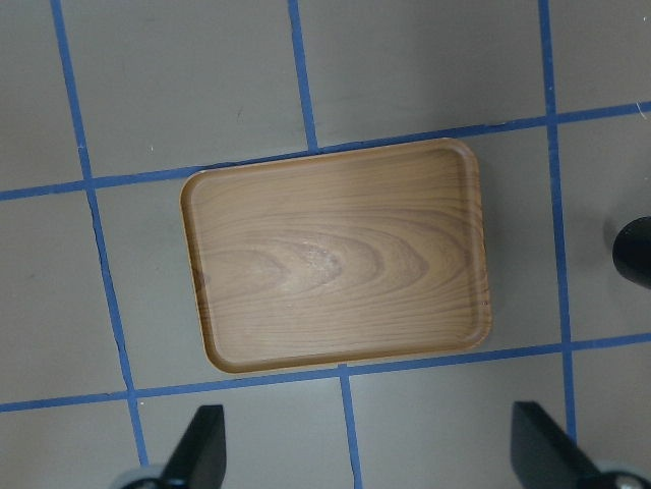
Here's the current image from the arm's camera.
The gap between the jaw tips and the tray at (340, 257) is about 0.341 m.
